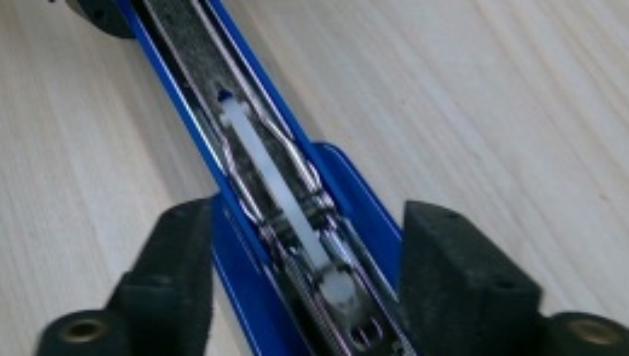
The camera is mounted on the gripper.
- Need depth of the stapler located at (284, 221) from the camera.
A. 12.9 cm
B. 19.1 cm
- A
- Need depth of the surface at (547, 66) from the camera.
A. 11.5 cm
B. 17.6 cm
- B
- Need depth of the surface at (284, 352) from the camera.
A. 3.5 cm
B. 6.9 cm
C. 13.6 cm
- C
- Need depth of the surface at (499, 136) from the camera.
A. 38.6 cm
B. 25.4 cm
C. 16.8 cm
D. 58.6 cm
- C
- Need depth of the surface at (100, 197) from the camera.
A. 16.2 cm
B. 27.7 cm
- A
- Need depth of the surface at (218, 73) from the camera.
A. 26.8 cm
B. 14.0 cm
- B
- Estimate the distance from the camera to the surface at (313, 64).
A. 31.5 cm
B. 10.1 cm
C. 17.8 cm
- C
